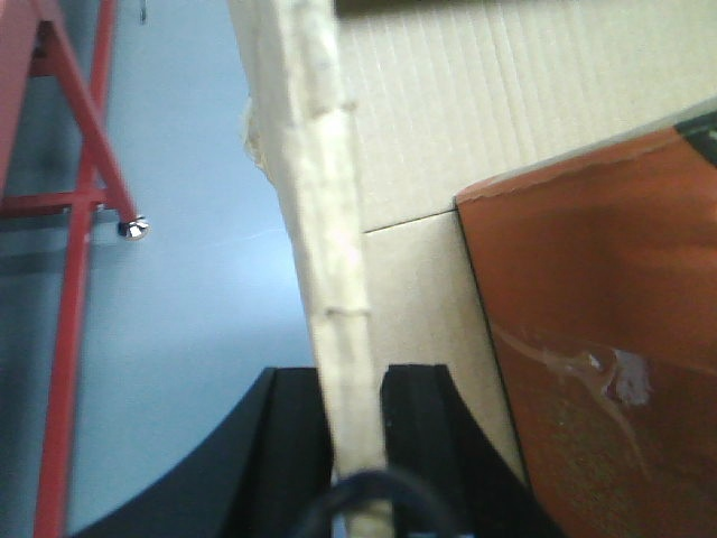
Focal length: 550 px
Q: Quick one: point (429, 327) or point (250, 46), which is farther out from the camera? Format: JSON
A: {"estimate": "point (429, 327)"}
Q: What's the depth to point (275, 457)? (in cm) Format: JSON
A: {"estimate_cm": 8.7}
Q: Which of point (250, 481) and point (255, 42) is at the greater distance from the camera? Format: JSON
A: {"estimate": "point (255, 42)"}
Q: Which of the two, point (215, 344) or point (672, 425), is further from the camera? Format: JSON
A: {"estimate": "point (215, 344)"}
